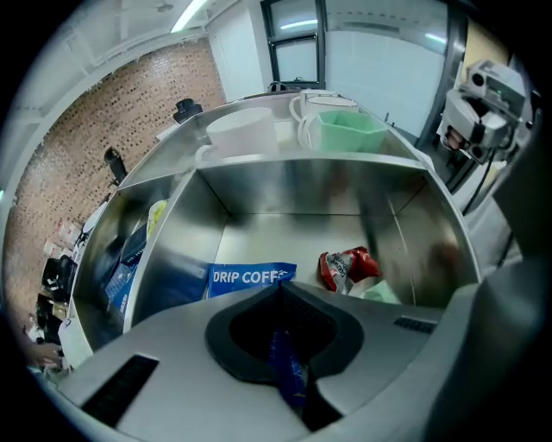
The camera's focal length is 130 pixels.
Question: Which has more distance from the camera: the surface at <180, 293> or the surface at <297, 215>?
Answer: The surface at <297, 215>

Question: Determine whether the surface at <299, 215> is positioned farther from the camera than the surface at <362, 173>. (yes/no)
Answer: Yes

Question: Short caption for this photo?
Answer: Gripper over a metal bin of packets

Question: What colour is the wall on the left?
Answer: The wall on the left is brownish.

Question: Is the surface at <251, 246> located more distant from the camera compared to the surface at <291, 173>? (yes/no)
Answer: Yes

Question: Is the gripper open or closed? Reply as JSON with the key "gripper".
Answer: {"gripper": "open"}

